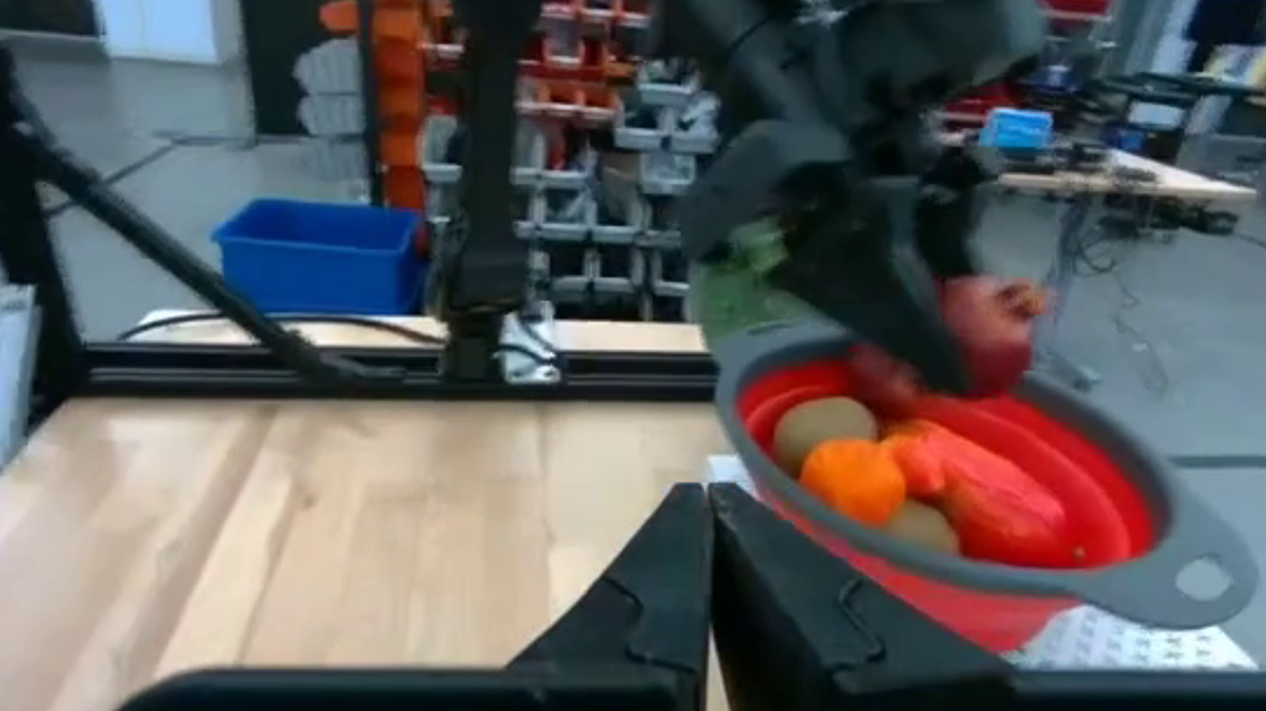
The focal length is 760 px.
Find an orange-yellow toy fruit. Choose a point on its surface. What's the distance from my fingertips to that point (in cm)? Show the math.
Where the fingertips would meet: at (702, 512), depth ≈ 10.9 cm
Orange-yellow toy fruit: at (849, 472), depth ≈ 32.4 cm
Forward = object depth − fingertip depth = 32.4 − 10.9 = 21.5 cm
Right of the fingertips ≈ 8.4 cm
Down from the fingertips ≈ 1.9 cm
Total distance = √(forward² + right² + down²) = √(21.5² + 8.4² + 1.9²) = 23.2 cm
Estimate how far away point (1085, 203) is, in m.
2.716
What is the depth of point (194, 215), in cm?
321.5
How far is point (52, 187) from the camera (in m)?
0.618
